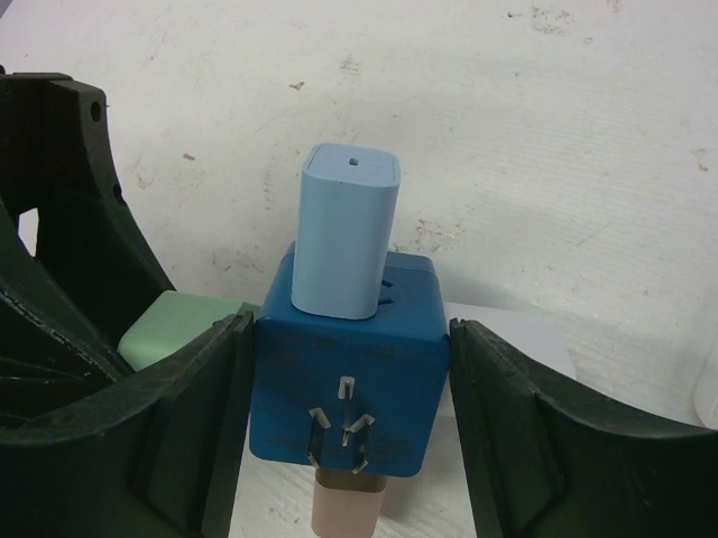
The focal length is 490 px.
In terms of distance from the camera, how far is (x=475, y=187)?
0.828 ft

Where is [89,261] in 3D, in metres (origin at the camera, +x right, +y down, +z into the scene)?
(-0.106, -0.003, 0.191)

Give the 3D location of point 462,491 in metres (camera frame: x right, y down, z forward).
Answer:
(0.045, 0.095, 0.208)

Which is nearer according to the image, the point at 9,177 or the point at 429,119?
the point at 9,177

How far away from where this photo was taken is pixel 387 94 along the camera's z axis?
29.5 cm

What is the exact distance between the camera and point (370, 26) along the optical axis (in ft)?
1.048

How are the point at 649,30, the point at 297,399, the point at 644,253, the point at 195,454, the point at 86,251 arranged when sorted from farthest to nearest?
the point at 649,30 > the point at 644,253 > the point at 86,251 > the point at 297,399 > the point at 195,454

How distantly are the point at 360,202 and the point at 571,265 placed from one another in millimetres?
137

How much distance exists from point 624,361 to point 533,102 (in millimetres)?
140

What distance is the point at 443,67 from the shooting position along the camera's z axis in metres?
0.286

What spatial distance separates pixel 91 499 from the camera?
58 millimetres

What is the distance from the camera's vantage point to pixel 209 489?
0.333ft

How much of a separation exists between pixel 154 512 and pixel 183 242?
0.867ft

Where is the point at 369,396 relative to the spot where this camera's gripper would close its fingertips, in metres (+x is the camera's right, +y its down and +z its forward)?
(0.005, 0.021, -0.002)

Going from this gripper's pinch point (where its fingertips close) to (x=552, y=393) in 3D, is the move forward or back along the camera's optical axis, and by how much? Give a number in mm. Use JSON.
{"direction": "back", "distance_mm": 64}

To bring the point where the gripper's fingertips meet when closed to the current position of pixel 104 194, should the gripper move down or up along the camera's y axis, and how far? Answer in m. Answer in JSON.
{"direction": "up", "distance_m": 0.046}

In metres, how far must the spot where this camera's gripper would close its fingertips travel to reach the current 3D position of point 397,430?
0.036

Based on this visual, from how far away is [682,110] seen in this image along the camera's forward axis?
225mm

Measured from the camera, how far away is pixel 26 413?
0.152 m

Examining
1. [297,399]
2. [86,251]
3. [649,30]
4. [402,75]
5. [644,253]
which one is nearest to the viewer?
[297,399]

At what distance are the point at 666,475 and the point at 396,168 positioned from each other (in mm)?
102

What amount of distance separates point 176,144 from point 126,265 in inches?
7.56

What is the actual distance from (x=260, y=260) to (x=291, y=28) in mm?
179

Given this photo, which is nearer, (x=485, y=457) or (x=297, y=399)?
(x=485, y=457)

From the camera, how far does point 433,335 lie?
0.142m

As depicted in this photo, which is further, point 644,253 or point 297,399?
point 644,253

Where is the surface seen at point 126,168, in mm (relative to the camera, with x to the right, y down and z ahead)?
(-176, -76, 368)
